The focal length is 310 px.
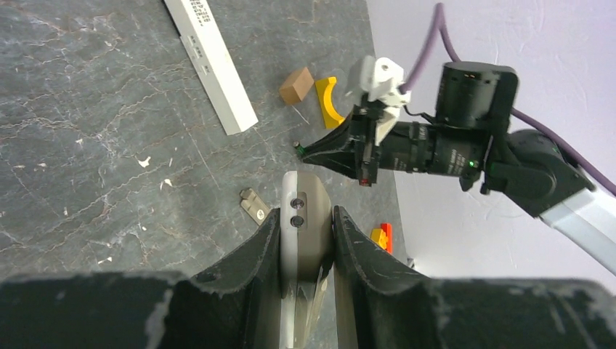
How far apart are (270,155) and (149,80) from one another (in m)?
0.158

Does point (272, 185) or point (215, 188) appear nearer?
point (215, 188)

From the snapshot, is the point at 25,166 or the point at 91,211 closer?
the point at 25,166

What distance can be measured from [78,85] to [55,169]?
6.0cm

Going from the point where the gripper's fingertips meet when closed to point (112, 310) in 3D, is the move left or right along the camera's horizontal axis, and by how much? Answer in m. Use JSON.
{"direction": "left", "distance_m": 0.019}

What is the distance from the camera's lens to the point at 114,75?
23.4 cm

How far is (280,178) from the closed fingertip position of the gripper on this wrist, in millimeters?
244

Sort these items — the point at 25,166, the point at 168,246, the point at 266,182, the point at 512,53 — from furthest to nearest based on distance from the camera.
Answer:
1. the point at 512,53
2. the point at 266,182
3. the point at 168,246
4. the point at 25,166

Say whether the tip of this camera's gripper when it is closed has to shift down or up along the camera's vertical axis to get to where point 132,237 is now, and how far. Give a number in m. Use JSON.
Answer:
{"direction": "down", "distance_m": 0.028}

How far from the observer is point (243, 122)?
312mm

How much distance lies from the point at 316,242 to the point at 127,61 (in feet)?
0.743

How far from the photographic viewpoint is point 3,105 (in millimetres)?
182

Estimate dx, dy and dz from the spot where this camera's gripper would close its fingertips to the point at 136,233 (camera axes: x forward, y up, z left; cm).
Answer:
(8.9, -2.5, 13.2)

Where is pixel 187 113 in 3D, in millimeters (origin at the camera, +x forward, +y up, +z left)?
(285, 56, 115)

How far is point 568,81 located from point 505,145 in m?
0.445

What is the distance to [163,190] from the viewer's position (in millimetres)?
259

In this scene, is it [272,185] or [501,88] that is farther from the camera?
[272,185]

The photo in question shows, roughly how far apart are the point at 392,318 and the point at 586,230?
362 mm

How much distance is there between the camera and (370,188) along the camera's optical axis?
0.634m

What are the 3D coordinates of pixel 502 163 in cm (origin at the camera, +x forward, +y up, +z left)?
(29.9, 1.2, -18.1)

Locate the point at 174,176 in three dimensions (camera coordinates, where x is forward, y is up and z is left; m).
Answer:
(0.269, -0.001, 0.119)

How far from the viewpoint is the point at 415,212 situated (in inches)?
31.00

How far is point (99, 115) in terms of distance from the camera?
0.733ft

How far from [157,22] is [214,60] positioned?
0.179ft

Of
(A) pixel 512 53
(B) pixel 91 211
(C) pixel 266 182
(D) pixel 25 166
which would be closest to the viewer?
(D) pixel 25 166

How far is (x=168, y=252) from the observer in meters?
0.258

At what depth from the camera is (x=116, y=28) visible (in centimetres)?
23.9
